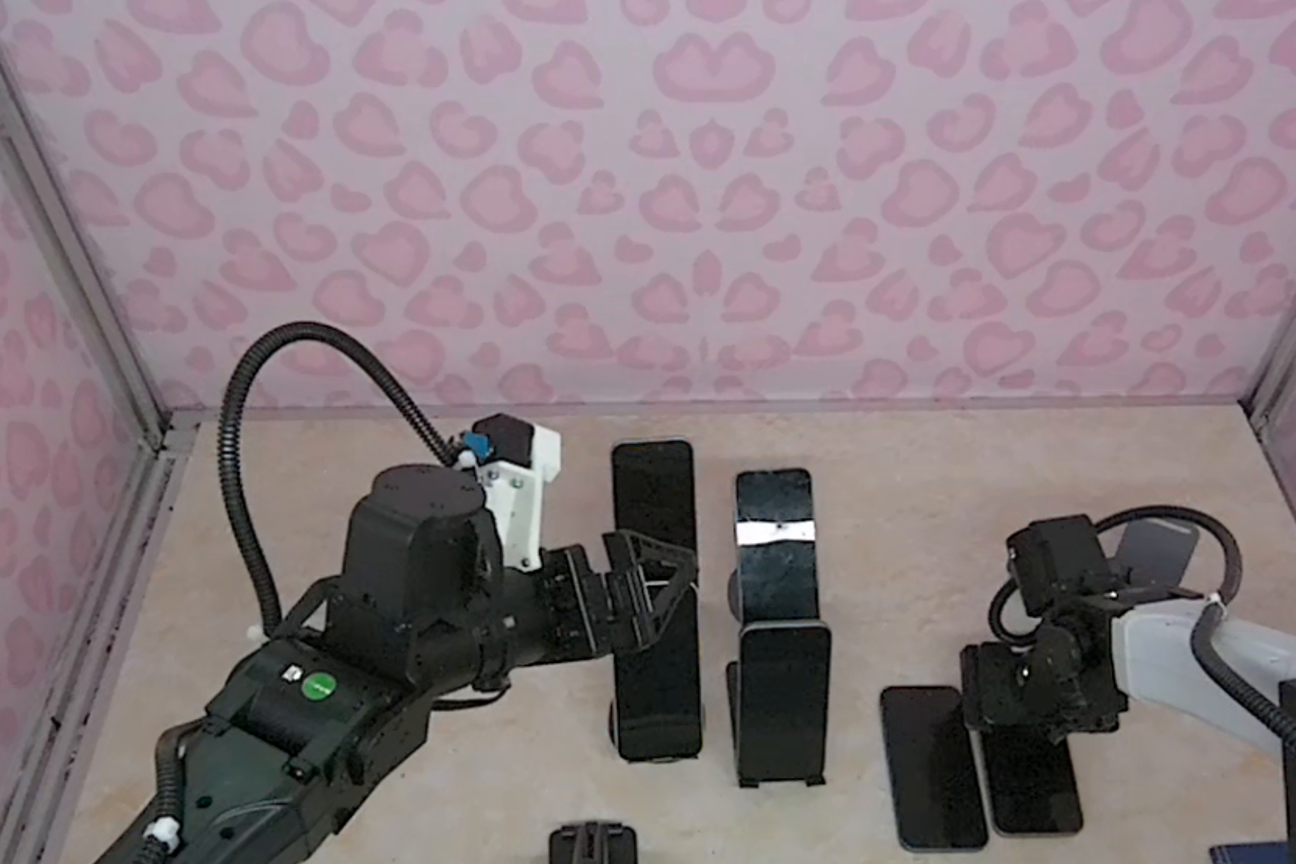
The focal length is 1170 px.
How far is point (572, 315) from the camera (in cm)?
116.9
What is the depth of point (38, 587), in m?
1.062
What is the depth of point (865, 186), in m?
1.066
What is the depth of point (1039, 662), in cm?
84.1
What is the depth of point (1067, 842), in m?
0.931
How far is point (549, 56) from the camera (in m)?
0.970
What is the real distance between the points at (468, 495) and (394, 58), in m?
0.549
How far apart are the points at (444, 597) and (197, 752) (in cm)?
13.4
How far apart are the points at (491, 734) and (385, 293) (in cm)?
45.2
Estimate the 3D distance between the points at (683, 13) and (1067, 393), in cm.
60.2
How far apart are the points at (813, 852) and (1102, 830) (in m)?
0.230
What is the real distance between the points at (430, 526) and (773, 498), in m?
0.514
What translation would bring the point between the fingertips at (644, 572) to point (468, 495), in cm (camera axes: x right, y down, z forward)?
-8.7, -4.7, -16.6
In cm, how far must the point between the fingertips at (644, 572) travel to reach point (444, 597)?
19.4
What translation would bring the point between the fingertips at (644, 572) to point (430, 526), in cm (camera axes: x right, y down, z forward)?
-10.1, -3.1, -18.9
